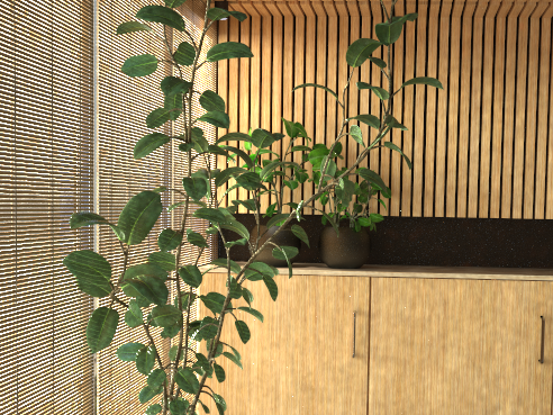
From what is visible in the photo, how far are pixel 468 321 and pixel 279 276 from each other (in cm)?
131

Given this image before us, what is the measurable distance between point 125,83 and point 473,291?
9.20ft

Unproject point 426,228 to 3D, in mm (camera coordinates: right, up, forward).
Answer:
(1123, -160, 7414)

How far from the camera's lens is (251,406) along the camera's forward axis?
6.78 meters

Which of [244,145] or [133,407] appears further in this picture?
[244,145]

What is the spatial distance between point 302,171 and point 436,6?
57.2 inches

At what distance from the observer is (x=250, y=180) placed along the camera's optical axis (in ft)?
17.3

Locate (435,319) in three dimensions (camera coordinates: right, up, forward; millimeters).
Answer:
(1068, -753, 6610)

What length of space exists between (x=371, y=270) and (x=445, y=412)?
1.08 m

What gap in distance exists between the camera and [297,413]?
22.1ft

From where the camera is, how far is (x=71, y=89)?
4294 mm

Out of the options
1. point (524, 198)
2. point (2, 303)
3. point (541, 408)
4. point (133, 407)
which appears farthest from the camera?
point (524, 198)

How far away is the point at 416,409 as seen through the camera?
6626 millimetres

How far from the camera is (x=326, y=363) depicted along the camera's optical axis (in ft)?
22.0

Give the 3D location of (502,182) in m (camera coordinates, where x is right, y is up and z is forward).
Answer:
(1.63, 0.18, 7.14)

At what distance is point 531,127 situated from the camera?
7119 mm

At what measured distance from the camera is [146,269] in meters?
4.23

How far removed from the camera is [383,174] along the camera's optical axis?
23.8 ft

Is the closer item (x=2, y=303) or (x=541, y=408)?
(x=2, y=303)

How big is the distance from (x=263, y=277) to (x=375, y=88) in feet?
3.51

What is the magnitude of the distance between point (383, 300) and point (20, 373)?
337 centimetres

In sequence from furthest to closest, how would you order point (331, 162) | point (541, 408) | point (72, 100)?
point (541, 408), point (331, 162), point (72, 100)
